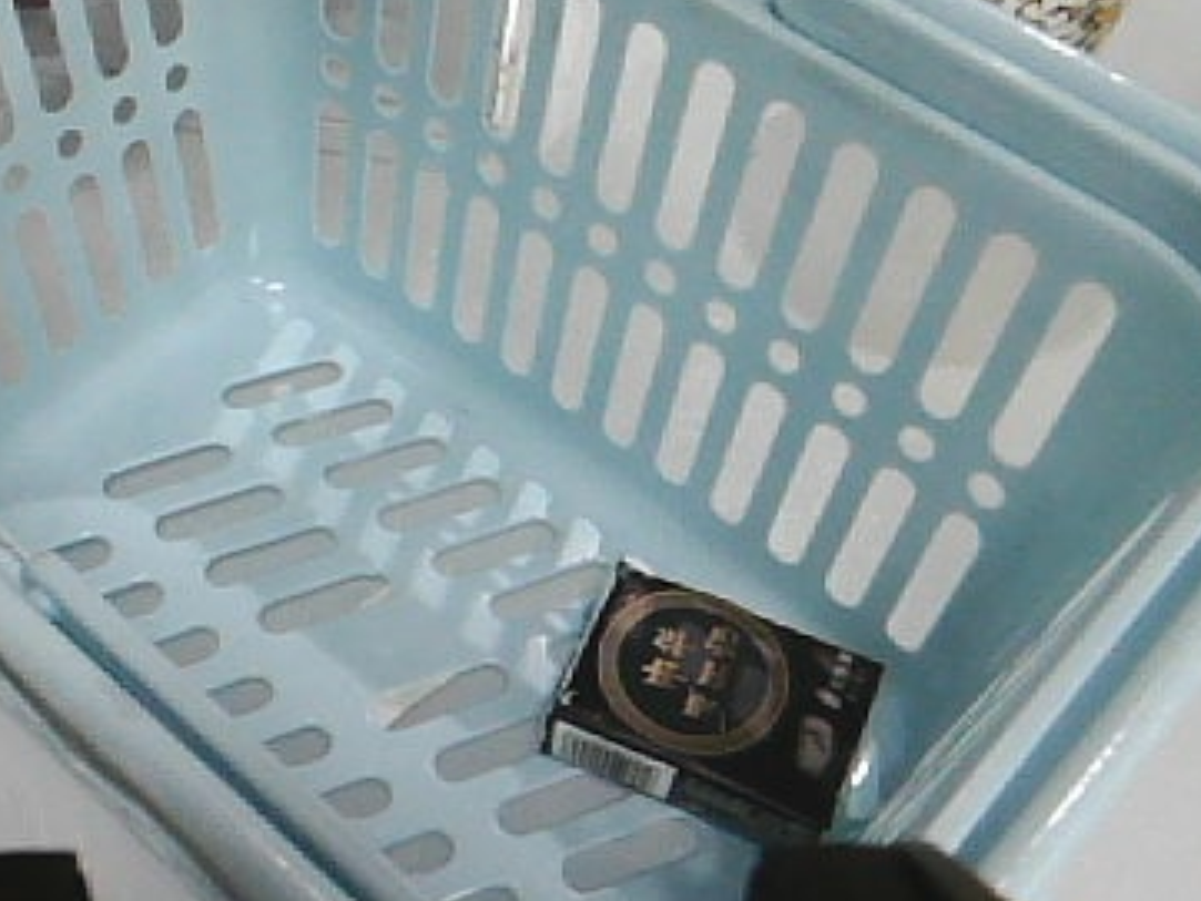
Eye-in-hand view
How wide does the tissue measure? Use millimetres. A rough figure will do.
My estimate is 73mm.
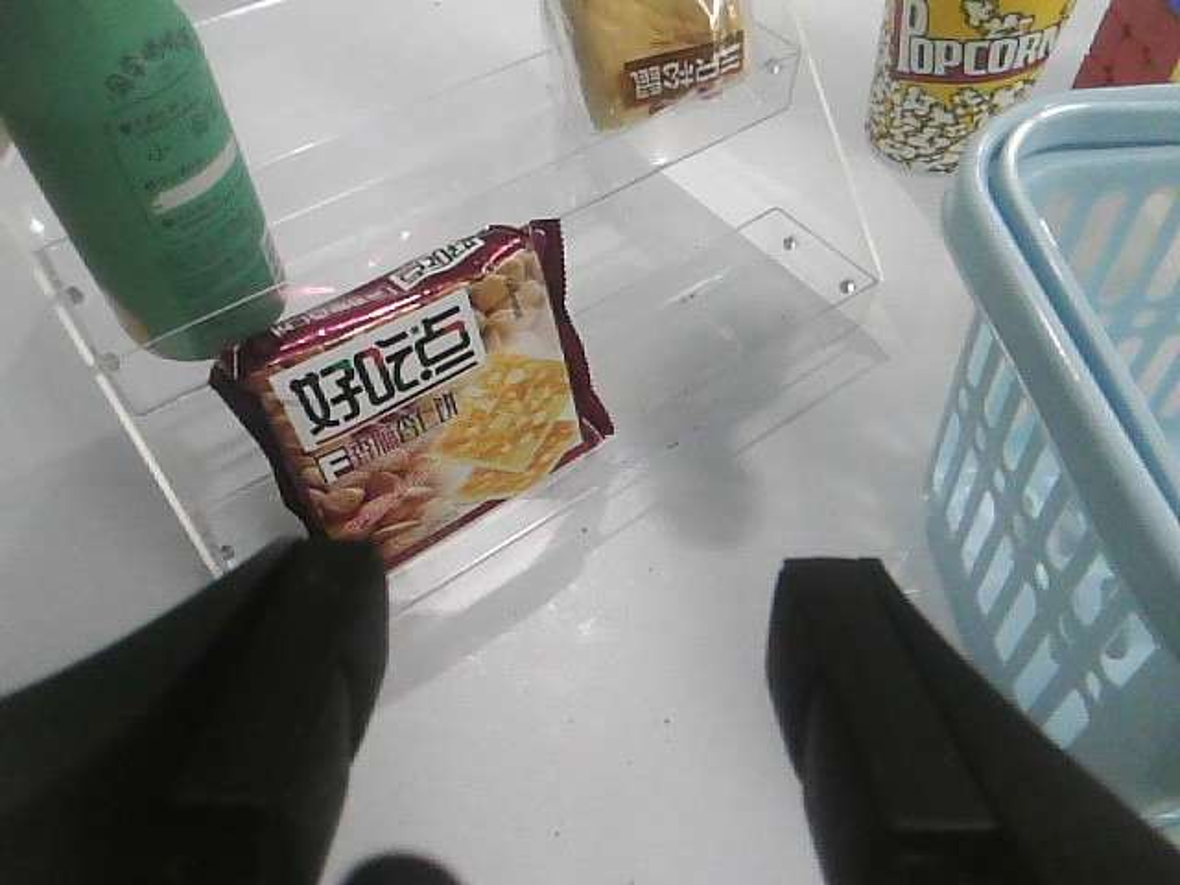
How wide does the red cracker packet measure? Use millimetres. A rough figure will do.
My estimate is 135mm.
